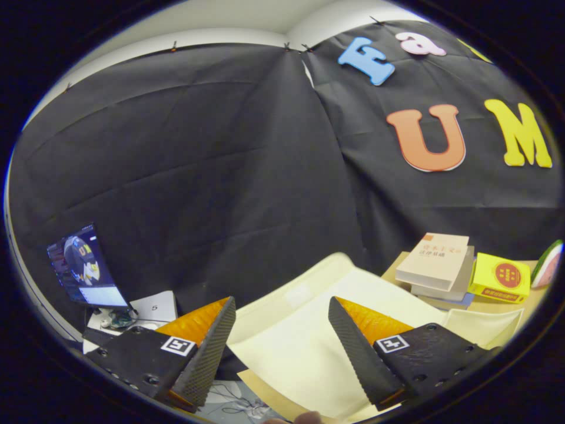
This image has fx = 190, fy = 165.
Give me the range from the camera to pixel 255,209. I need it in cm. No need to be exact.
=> Approx. 75 centimetres.
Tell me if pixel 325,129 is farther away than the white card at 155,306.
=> Yes.
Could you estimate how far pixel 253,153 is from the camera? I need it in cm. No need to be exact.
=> Approx. 72 centimetres.
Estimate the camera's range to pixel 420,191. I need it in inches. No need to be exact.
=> Approx. 25 inches.
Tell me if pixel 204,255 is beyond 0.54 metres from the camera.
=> Yes.
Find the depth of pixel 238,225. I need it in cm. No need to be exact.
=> Approx. 74 centimetres.
